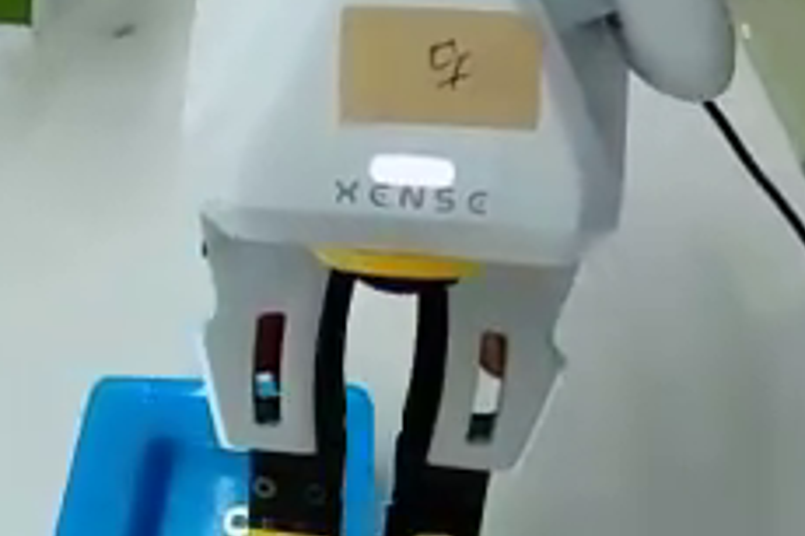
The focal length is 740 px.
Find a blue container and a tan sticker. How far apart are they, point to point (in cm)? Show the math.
Blue container: pixel (155, 485), depth ≈ 31.3 cm
Tan sticker: pixel (411, 64), depth ≈ 9.2 cm
Offset in the image plane ≈ 17.4 cm
Depth offset = 31.3 - 9.2 = 22.1 cm
Straight-line distance = sqrt(offset in the image plane^2 + depth offset^2) = sqrt(17.4^2 + 22.1^2) = 28.1 cm
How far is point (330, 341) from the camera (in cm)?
16.9
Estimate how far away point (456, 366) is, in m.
0.161
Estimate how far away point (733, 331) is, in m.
0.334
